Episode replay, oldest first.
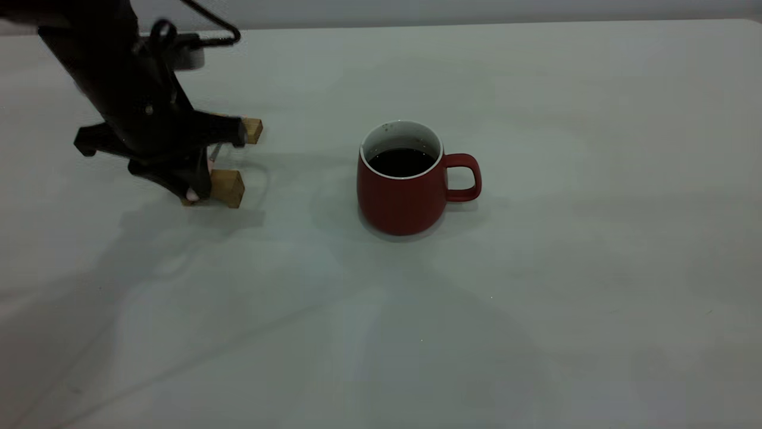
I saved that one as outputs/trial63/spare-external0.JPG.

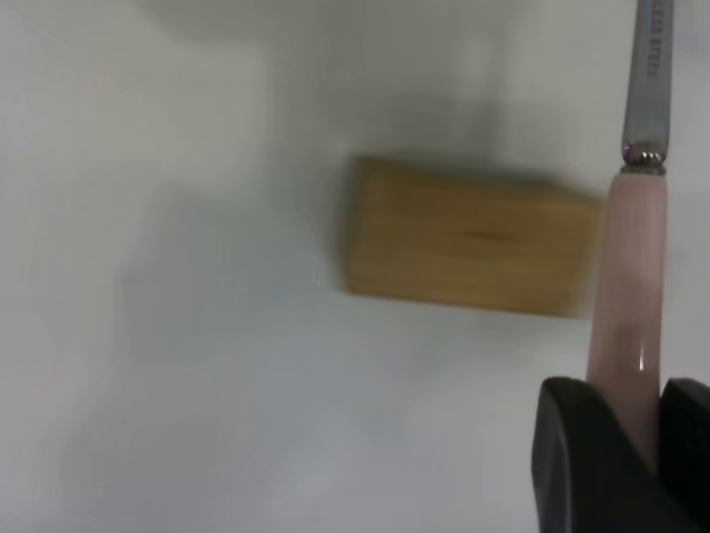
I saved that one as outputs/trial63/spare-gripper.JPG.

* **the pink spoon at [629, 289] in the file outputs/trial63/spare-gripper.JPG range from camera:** 12.0 cm
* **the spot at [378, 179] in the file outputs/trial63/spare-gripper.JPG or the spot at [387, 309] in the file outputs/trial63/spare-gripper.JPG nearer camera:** the spot at [378, 179] in the file outputs/trial63/spare-gripper.JPG
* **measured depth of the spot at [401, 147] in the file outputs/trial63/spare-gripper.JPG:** 18.3 cm
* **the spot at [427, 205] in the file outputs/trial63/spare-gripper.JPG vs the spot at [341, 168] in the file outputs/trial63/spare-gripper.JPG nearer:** the spot at [427, 205] in the file outputs/trial63/spare-gripper.JPG
